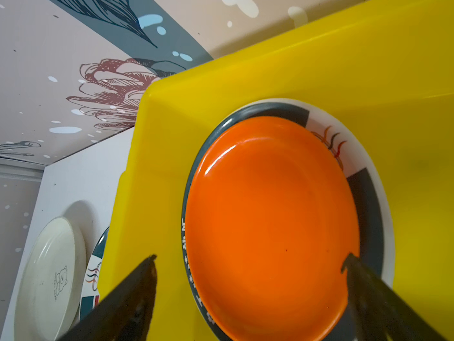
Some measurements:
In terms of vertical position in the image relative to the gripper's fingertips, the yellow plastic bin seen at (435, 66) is further up.
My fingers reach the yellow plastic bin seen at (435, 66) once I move 111 mm to the right, 67 mm up and 73 mm forward.
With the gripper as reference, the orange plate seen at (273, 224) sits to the right.
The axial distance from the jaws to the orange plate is 57 mm.
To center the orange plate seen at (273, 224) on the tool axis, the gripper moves 18 mm to the right and 35 mm down.
